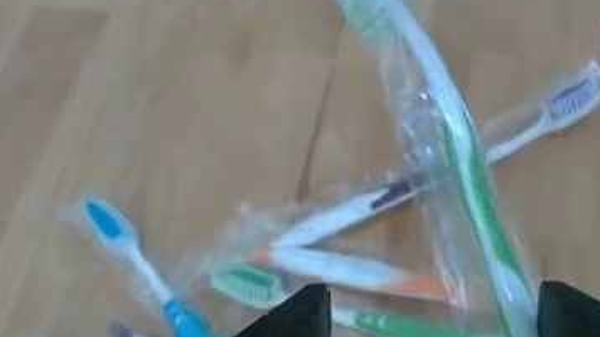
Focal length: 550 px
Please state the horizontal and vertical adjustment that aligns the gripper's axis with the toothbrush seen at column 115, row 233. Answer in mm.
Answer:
136 left; 45 down
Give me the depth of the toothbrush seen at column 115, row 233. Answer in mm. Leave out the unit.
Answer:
257
